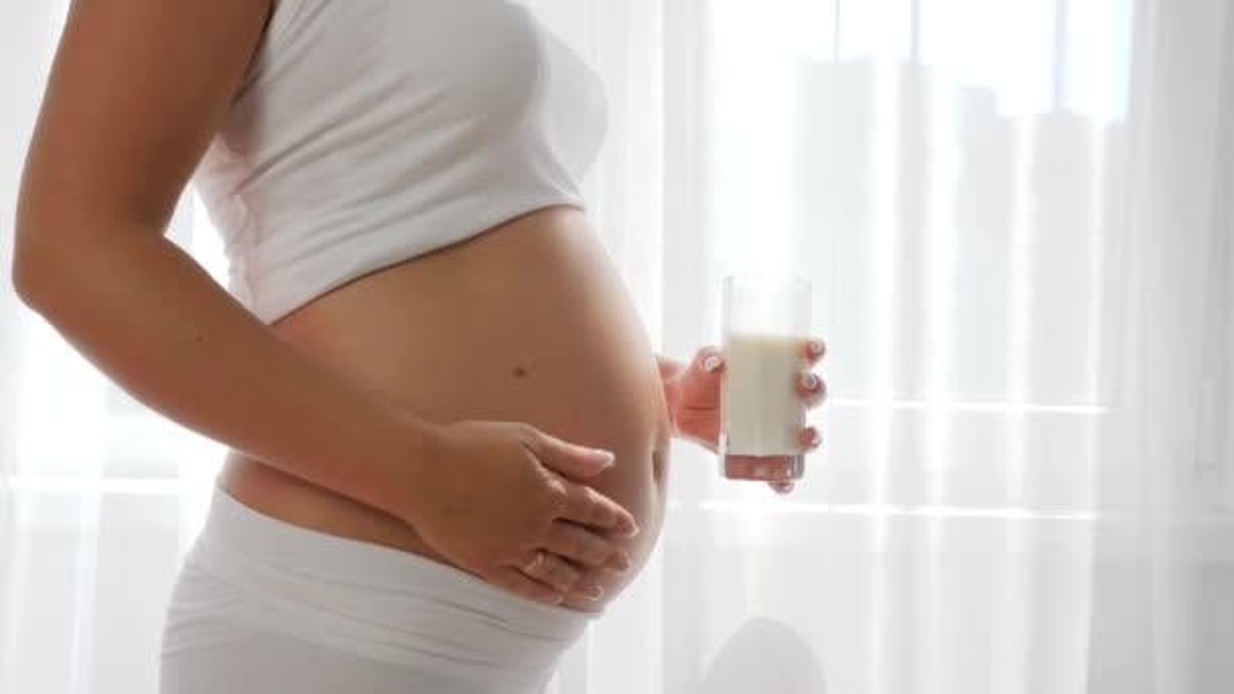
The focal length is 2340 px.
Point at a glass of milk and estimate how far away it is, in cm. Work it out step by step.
Position in the image: (764, 374)
Edge pixels: (747, 477), (766, 274)
Apparent size = √((766 − 747)² + (477 − 274)²) = 204 px
True size ≈ 13.3 cm
Depth = focal length × true size / apparent size = 2340 × 13.3 / 204 = 152.6 cm
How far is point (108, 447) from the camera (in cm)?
201.4
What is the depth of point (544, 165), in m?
1.324
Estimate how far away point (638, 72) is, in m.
1.999
